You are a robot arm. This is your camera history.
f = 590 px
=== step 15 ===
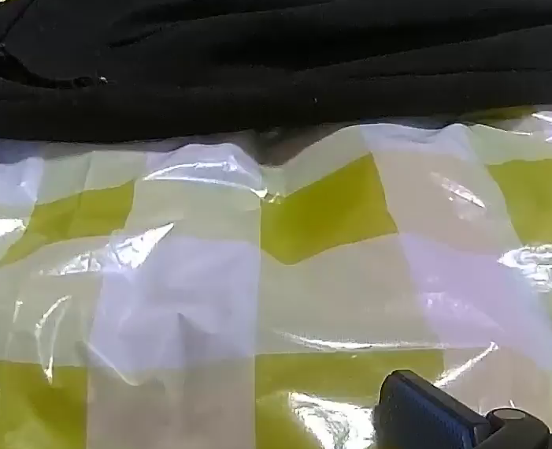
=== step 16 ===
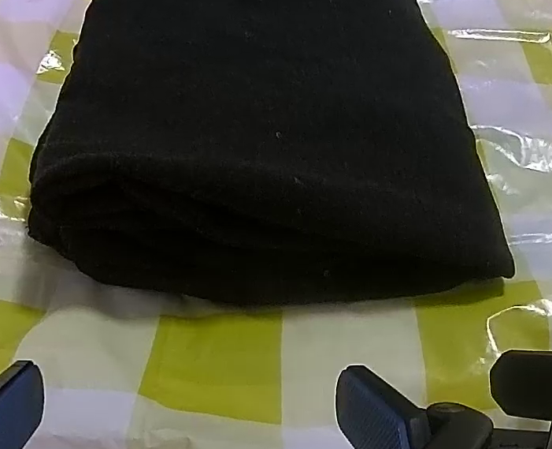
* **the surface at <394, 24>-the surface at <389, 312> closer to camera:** The surface at <389, 312>
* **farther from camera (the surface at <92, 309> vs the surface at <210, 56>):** The surface at <210, 56>
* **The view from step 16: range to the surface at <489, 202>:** 257 mm
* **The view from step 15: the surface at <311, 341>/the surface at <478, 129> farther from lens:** The surface at <478, 129>
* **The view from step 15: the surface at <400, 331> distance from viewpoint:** 180 mm
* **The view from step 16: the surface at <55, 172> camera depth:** 232 mm
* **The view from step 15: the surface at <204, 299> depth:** 195 mm
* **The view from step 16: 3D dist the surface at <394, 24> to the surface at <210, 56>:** 115 mm
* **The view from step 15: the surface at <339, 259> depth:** 207 mm
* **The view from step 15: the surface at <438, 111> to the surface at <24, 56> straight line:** 236 mm
